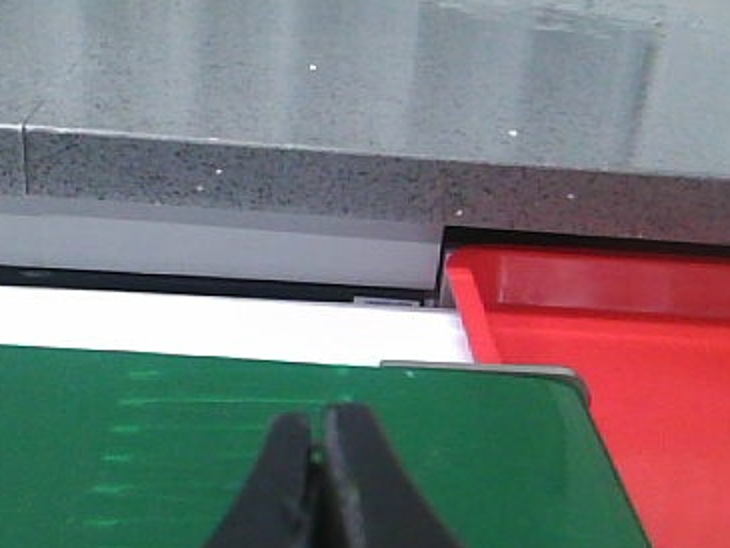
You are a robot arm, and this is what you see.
estimated depth of the point at (135, 361) = 353 millimeters.
the point at (111, 537) or the point at (417, 337) farther away = The point at (417, 337).
depth at the point at (103, 95) = 544 millimeters.
straight-line distance the point at (13, 329) to the point at (111, 537) = 255 millimeters.
